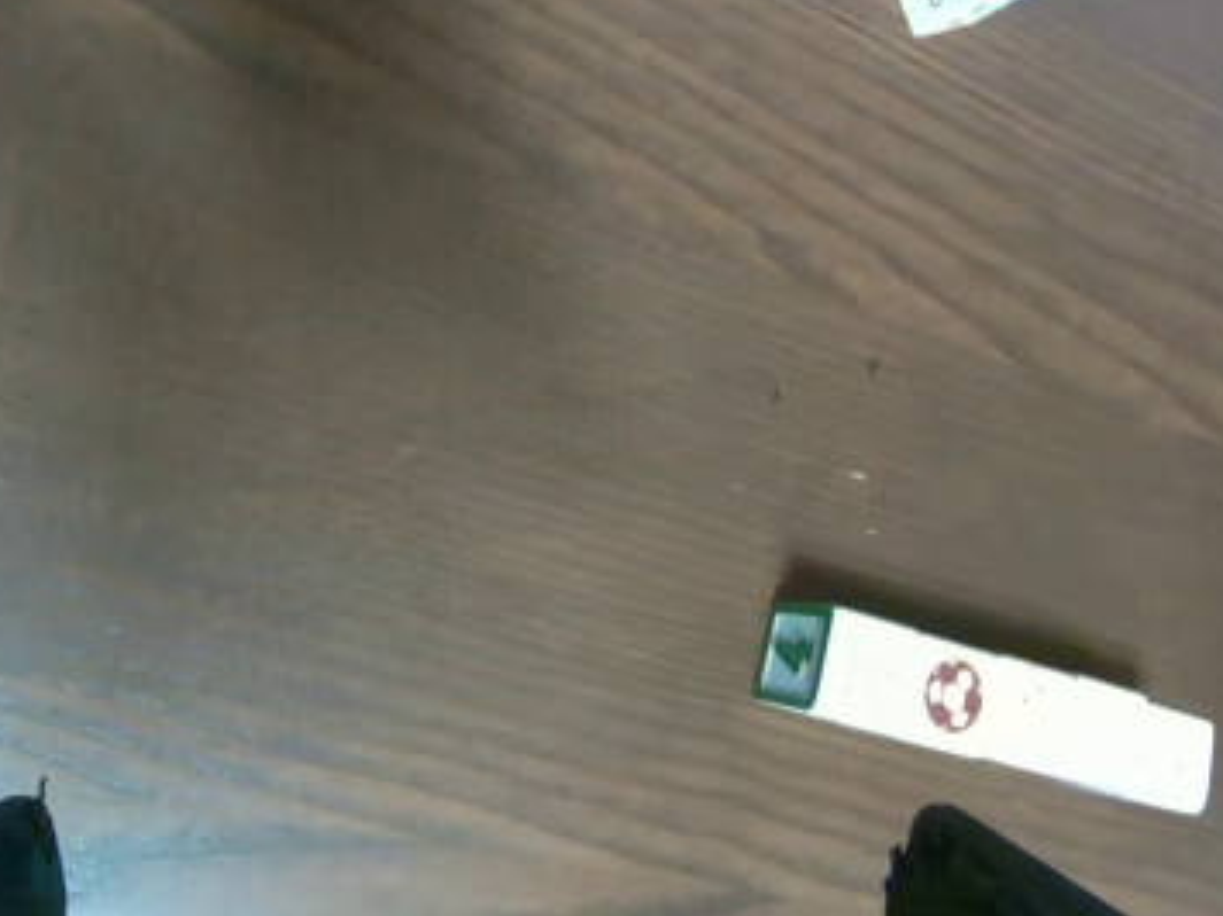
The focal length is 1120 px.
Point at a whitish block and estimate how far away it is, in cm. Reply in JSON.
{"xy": [866, 673], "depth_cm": 30.2}
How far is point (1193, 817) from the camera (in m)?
0.385
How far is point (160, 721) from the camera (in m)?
0.267
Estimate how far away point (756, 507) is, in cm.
33.0
